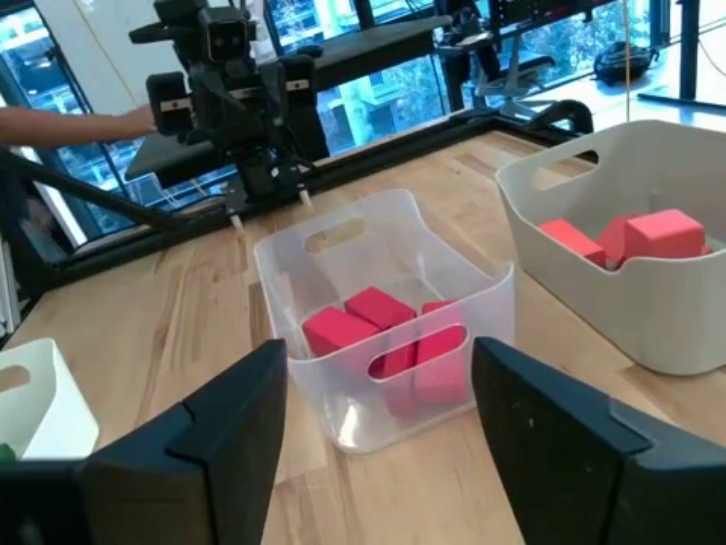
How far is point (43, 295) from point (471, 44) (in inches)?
92.25

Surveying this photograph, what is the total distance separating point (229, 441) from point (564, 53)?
4.065m

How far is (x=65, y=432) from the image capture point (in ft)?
1.070

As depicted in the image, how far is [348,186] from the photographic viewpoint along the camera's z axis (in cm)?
72.5

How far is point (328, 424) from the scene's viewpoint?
27.3 cm

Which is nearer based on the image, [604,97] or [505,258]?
[505,258]

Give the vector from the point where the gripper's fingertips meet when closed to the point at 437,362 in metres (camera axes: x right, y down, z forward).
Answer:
(0.035, 0.030, 0.158)

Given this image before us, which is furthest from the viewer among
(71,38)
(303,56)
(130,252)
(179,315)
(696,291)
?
(71,38)

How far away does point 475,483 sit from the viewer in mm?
254

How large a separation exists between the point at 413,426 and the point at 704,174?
0.920 ft

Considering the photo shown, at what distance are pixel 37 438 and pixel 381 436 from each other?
220mm

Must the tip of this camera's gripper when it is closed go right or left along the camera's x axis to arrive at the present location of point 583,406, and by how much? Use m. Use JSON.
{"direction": "right", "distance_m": 0.027}

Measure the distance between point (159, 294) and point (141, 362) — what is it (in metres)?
0.145

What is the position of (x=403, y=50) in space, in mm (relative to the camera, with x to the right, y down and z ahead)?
(86, -487, 1079)

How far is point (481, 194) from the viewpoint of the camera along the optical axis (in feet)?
1.866

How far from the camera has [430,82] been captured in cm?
318.7

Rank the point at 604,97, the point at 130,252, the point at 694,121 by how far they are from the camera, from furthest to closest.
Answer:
the point at 604,97 > the point at 694,121 > the point at 130,252

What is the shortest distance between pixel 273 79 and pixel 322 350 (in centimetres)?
33.7

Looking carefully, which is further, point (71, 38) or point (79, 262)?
point (71, 38)

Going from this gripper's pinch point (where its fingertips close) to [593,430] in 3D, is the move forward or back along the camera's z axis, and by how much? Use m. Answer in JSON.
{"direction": "back", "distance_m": 0.044}

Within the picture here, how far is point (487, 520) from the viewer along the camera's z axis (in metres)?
0.236

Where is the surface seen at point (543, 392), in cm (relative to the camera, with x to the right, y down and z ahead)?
(2.8, 1.9, 7.8)

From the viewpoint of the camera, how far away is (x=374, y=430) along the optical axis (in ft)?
0.922

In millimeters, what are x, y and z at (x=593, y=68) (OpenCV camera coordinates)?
(1681, -1488, 3649)

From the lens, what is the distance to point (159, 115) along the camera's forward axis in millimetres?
511

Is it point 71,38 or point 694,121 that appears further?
point 694,121

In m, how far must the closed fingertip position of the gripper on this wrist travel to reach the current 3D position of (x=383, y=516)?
0.177
